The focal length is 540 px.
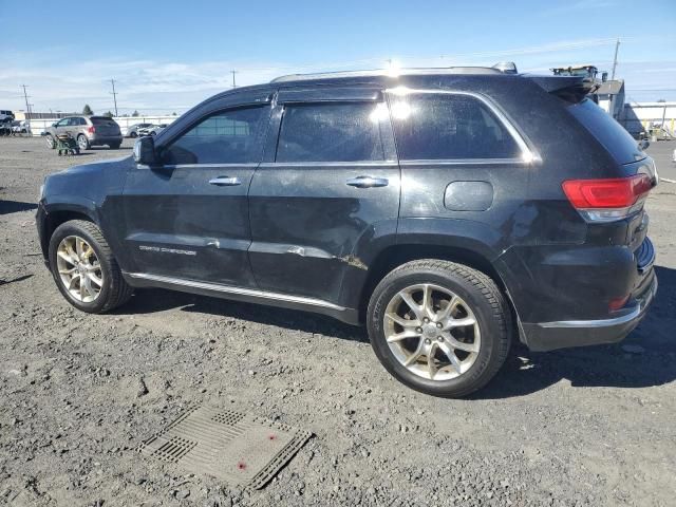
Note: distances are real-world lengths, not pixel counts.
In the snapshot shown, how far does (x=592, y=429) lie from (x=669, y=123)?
45.6 metres

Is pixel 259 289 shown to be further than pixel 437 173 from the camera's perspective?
Yes

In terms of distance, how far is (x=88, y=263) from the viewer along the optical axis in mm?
4734

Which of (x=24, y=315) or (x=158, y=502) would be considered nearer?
(x=158, y=502)

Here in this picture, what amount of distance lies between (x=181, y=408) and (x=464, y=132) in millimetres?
2340

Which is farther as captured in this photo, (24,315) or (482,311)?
(24,315)

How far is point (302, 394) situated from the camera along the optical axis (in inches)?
134

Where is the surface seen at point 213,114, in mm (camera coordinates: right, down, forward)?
(-912, -1021, 3986)

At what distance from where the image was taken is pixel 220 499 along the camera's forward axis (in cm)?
246

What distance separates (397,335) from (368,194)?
2.92 feet

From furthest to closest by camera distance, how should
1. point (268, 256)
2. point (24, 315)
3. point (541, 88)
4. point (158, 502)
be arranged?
point (24, 315)
point (268, 256)
point (541, 88)
point (158, 502)

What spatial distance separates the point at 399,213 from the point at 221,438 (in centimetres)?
161

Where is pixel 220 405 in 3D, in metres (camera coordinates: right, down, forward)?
(-0.71, 0.91, 3.27)

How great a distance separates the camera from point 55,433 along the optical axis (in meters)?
2.96

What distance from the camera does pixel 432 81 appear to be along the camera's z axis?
327 cm

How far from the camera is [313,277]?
361cm

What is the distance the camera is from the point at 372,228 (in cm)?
329

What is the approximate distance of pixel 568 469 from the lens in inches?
104

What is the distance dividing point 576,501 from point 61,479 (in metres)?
2.38

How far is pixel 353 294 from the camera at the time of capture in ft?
11.5

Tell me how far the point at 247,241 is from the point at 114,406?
4.42 feet

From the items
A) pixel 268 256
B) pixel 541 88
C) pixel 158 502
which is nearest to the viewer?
pixel 158 502

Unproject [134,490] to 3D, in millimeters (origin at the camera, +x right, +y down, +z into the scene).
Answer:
(-942, 1099, 2514)
